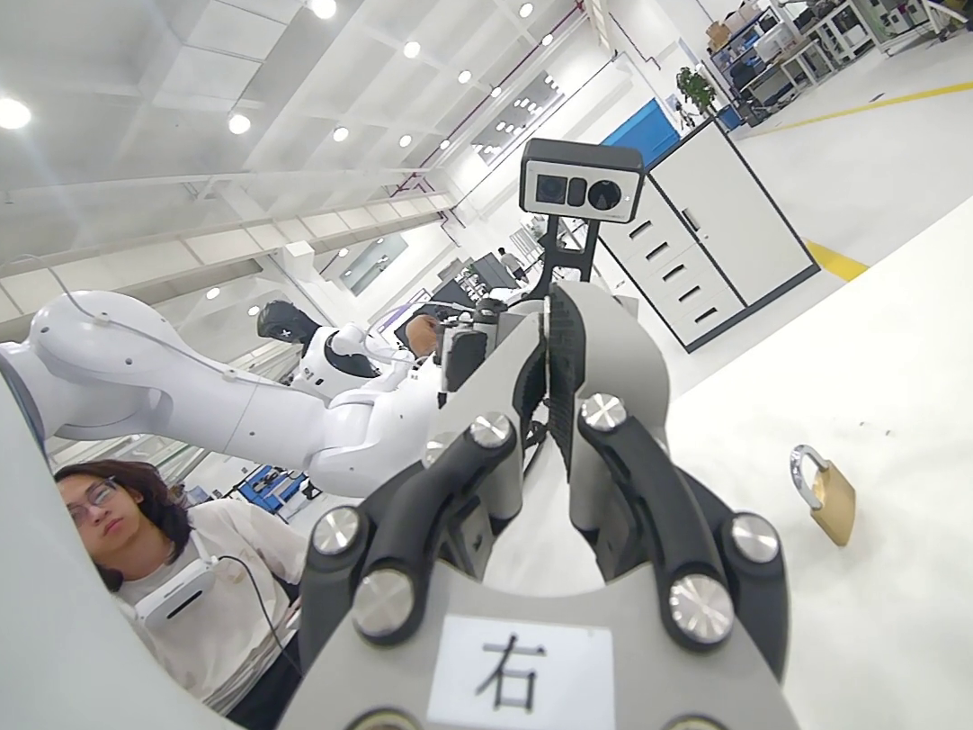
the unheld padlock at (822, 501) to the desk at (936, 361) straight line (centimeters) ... 16.1
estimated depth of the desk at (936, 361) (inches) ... 12.6
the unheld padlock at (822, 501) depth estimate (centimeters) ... 27.0
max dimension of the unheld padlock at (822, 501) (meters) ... 0.065
